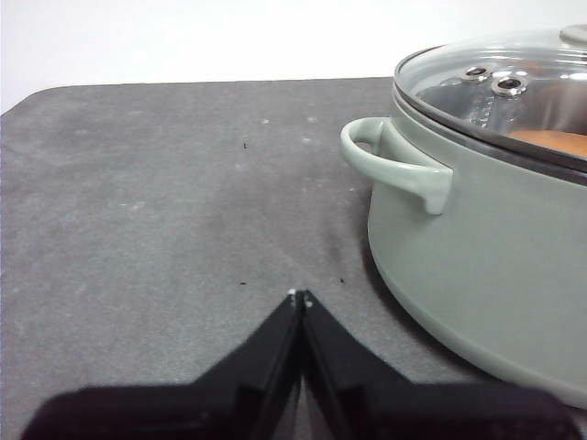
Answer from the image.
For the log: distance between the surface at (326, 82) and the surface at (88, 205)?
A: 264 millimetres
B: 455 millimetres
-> B
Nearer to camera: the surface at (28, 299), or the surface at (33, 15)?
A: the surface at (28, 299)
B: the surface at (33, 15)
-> A
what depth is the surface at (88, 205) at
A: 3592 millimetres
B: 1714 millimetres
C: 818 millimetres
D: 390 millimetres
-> D
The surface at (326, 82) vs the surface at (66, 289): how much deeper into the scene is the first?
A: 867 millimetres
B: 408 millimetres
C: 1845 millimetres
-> B
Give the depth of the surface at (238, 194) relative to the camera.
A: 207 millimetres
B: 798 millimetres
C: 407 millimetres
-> C
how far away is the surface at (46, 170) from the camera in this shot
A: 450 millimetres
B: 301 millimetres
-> A
